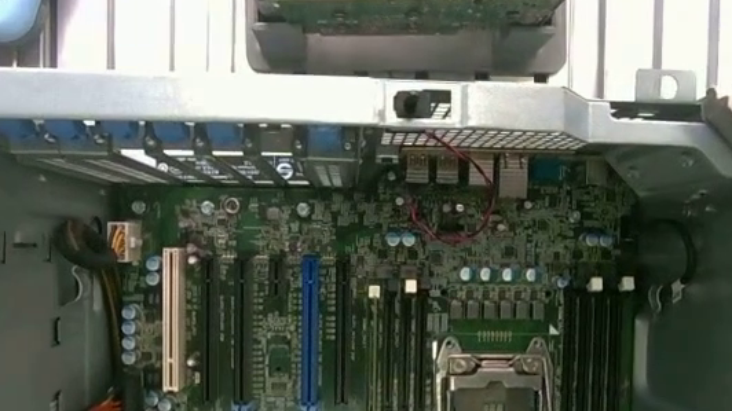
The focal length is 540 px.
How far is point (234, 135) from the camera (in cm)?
21.9
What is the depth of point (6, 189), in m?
0.232
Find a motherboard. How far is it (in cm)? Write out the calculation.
Location: (304, 325)
Endpoints: (124, 359), (563, 329)
Apparent span = √((563 - 124)² + (359 - 329)²) = 440 px
Actual span ≈ 27.6 cm
Distance from the camera = focal length · actual span / apparent span = 540 · 27.6 / 440 = 33.9 cm
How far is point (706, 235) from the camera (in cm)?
28.1
